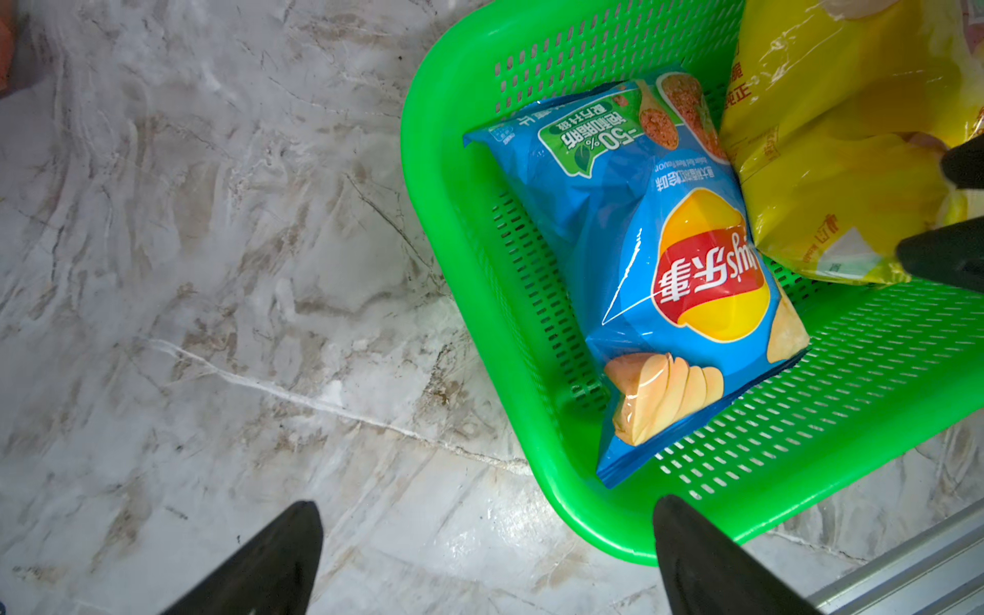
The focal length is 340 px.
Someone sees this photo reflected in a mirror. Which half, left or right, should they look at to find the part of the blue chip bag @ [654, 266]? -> Left.
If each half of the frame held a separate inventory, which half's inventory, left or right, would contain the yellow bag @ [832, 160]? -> Right.
